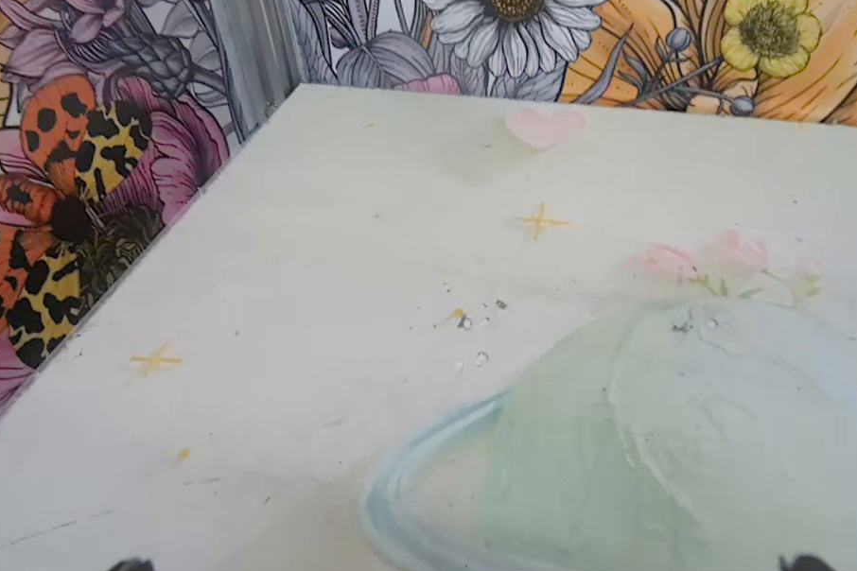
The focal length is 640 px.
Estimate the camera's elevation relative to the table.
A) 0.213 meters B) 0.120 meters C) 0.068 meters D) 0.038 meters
A)
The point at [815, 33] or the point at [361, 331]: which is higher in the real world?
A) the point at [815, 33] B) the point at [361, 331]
A)
